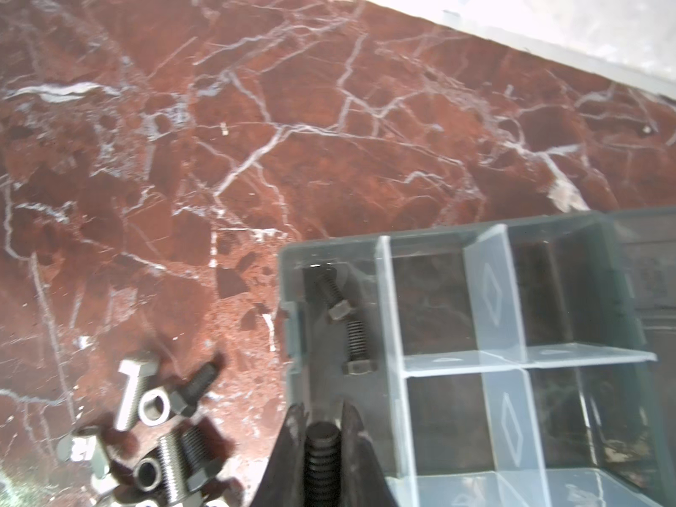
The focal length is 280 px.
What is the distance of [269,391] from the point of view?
0.211m

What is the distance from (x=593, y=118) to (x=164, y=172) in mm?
355

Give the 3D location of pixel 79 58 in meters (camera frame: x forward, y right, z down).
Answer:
(0.266, -0.255, -0.181)

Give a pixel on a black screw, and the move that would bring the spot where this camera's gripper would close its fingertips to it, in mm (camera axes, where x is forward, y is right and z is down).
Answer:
[321, 461], offset (-21, 3, -1)

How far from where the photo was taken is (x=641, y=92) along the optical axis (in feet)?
0.800

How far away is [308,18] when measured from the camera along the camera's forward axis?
10.44 inches

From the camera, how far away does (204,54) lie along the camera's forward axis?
10.32 inches

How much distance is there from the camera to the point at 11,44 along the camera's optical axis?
27.2cm

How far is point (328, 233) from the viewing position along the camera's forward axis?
230 mm

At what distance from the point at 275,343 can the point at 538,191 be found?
230mm

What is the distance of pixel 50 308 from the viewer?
0.737ft

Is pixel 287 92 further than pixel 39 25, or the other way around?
pixel 39 25

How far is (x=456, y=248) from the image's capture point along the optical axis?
220 millimetres

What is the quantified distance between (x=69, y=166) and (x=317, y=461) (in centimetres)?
32.3

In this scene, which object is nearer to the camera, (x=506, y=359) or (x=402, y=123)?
(x=506, y=359)

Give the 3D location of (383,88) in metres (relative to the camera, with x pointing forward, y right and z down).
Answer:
(0.250, 0.038, -0.133)

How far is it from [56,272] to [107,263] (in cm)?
4.7

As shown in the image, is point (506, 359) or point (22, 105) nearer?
point (506, 359)
